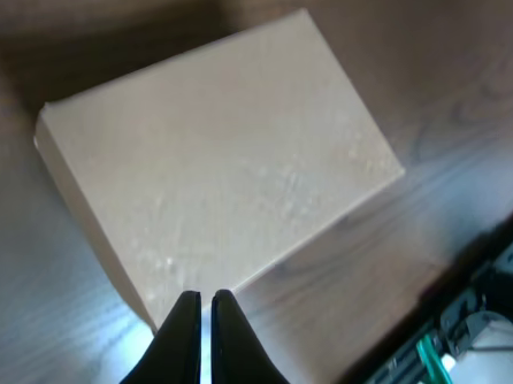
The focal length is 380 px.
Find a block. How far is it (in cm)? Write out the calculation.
Position in the image: (215, 154)
Edges: (163, 63), (277, 261)
Size in the image = sqrt((277 - 163)**2 + (261 - 63)**2) = 228 px
Actual size ~ 15.0 cm
Depth = focal length * actual size / size in the image = 380 * 15.0 / 228 = 25.0 cm
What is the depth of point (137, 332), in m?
0.322
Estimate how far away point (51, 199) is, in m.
0.293
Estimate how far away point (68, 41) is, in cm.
29.7
